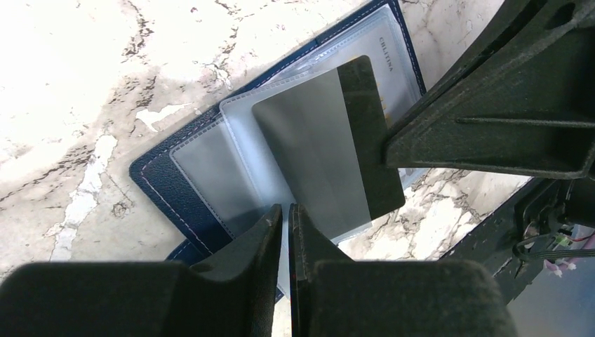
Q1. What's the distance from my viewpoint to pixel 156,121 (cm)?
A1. 12.1

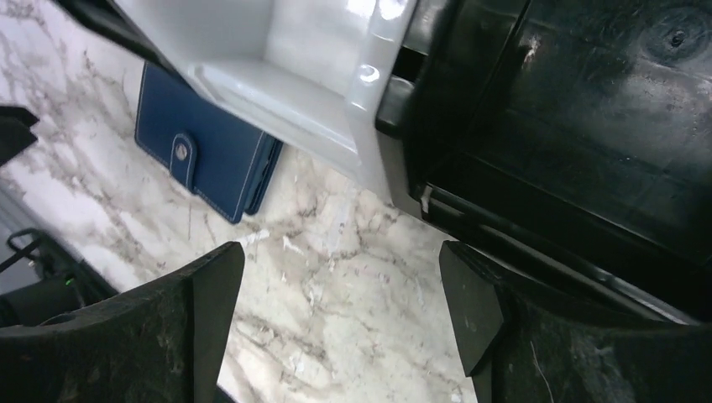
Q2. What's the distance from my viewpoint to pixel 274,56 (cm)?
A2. 20.1

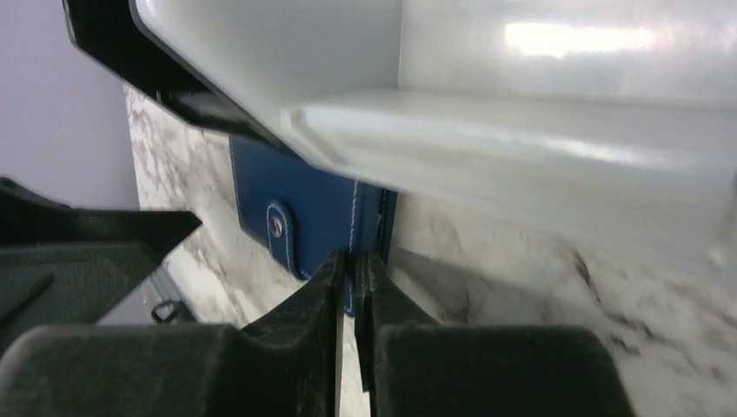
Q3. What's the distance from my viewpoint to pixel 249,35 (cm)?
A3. 9.1

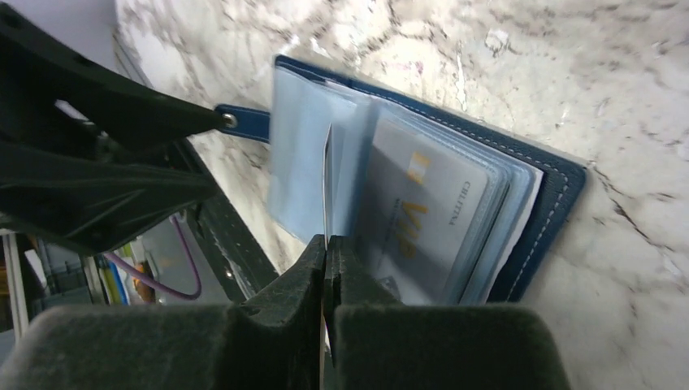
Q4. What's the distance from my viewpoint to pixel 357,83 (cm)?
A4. 16.4

